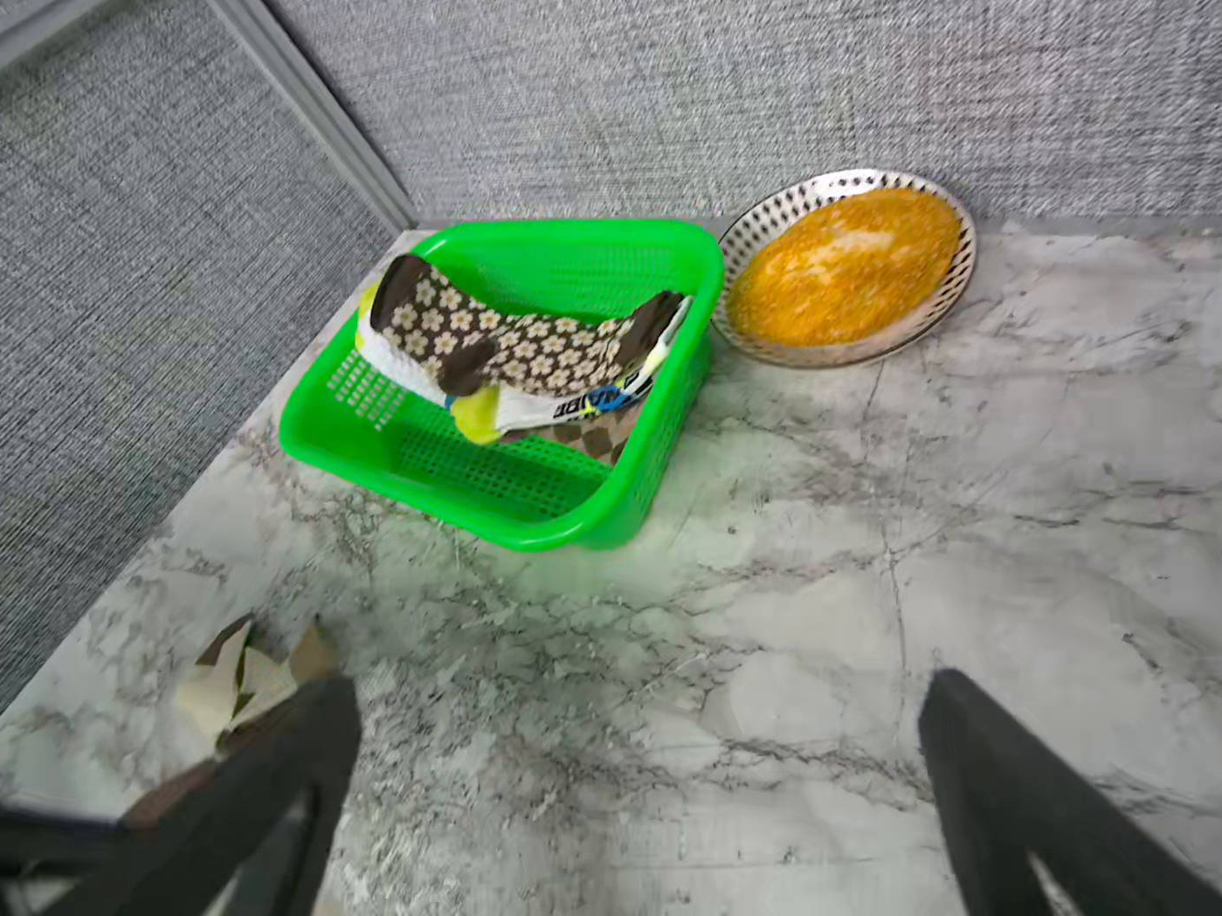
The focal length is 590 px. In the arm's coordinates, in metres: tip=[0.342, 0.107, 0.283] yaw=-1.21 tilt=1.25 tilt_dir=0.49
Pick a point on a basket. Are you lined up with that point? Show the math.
Basket: at (530, 495)
Going straight down, the gripper lands at: (844, 888)
Offset right in the image ≈ -0.201 m
Offset up in the image ≈ 0.245 m
Image right, in the arm's axes = (cos(yaw), sin(yaw)) = (cos(-1.21), sin(-1.21)) = (0.353, -0.936)
Image up, in the arm's axes = (-sin(yaw), cos(yaw)) = (0.936, 0.353)
Move = offset right · image right + offset up · image up = -0.201 · (0.353, -0.936) + 0.245 · (0.936, 0.353) = (0.158, 0.275) m
Goal = tip + move = (0.342, 0.107) + (0.158, 0.275) = (0.500, 0.382) m
Distance to move = √(0.158² + 0.275²) = 0.317 m
Lined up (within 0.02 m)? 0.317 ≥ 0.02, so no
